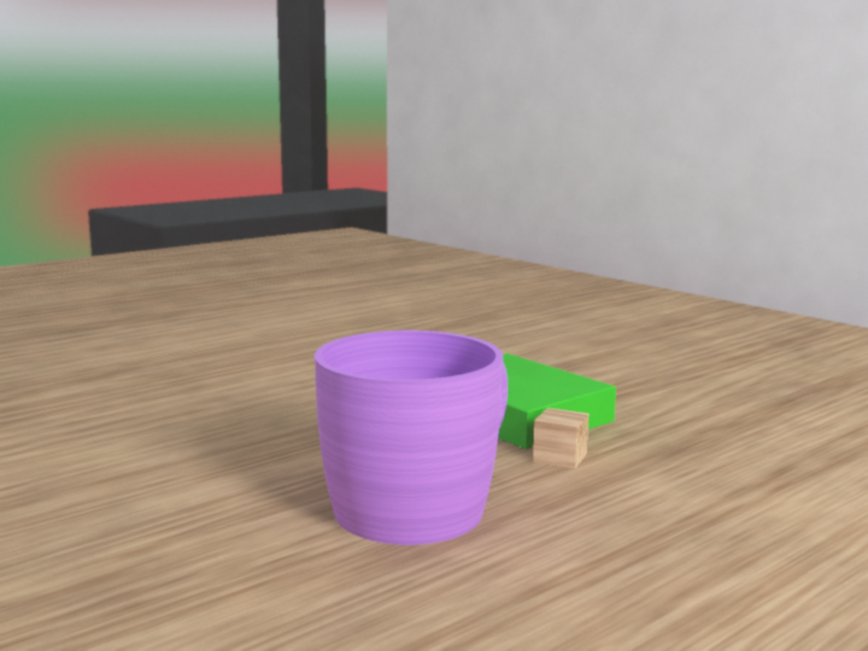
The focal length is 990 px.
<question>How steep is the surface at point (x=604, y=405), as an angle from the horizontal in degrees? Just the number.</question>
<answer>90</answer>
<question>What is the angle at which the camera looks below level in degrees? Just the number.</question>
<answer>14</answer>
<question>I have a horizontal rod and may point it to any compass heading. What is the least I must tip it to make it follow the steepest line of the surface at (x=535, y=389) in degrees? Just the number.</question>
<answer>0</answer>
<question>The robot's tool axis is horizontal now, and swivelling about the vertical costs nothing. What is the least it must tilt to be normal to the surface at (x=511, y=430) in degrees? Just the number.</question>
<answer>0</answer>
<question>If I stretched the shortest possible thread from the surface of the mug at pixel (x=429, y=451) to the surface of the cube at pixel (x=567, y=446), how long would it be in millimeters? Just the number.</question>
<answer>24</answer>
